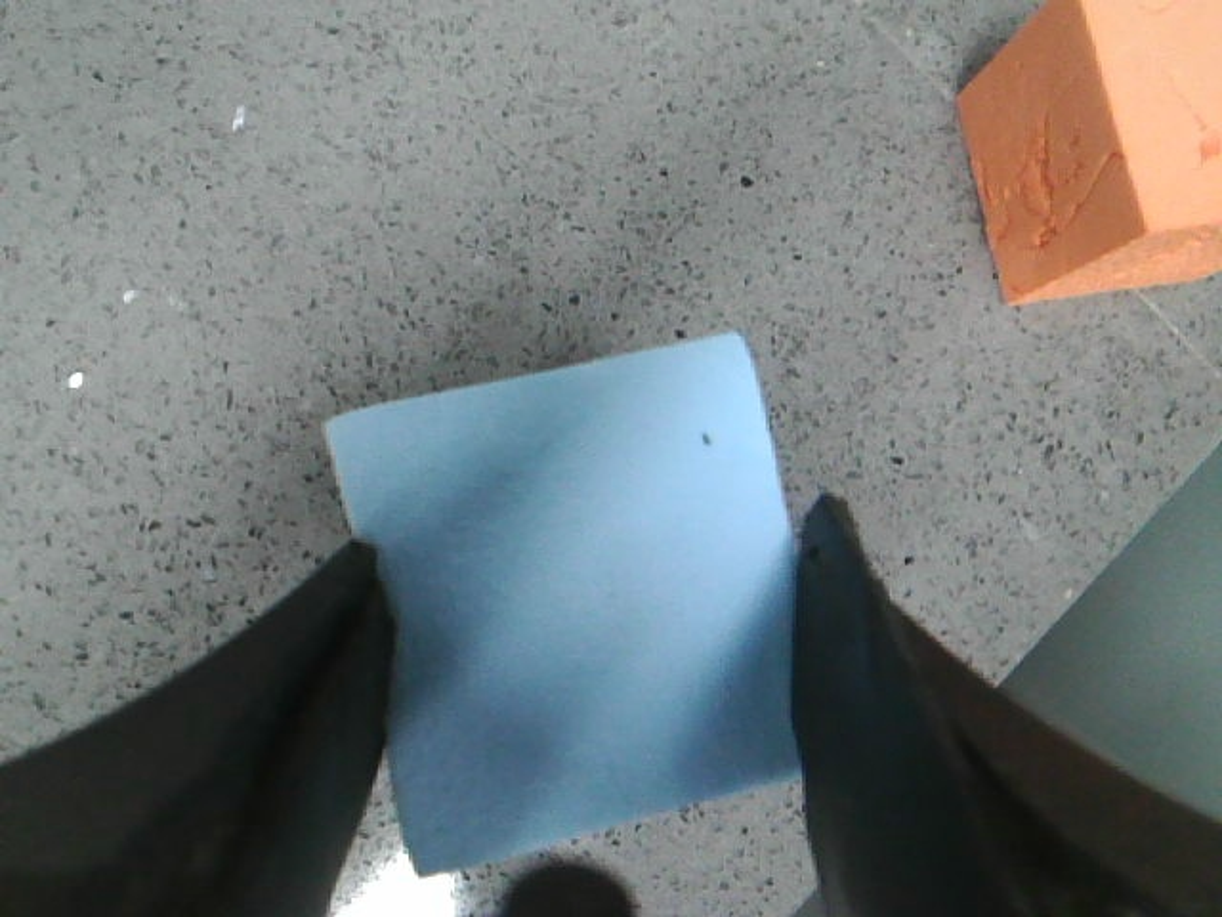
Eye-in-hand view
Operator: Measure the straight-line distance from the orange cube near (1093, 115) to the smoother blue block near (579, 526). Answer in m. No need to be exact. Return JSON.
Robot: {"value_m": 0.17}
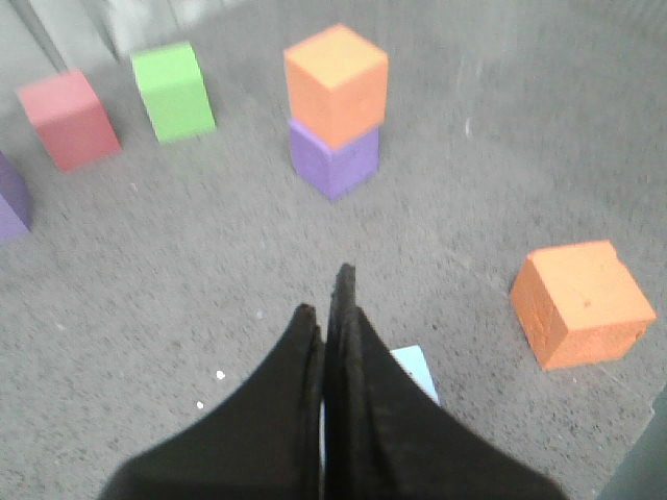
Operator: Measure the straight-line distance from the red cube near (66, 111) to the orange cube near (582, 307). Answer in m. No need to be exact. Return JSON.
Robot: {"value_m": 0.45}
